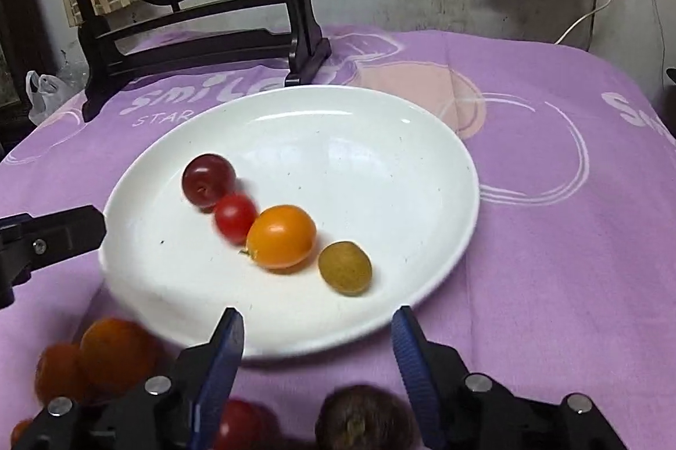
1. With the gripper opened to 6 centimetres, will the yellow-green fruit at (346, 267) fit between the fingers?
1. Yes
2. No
1. Yes
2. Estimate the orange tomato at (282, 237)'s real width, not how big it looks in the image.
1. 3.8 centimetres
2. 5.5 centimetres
1. 3.8 centimetres
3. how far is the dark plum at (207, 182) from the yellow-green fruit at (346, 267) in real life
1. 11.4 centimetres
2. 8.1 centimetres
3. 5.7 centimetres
1. 11.4 centimetres
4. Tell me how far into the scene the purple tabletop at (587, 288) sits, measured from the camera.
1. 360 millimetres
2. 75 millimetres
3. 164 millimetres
3. 164 millimetres
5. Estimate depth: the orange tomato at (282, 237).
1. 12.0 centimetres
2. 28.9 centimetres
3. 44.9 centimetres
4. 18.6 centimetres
4. 18.6 centimetres
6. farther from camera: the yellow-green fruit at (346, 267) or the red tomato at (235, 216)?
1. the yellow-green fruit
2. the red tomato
2. the red tomato
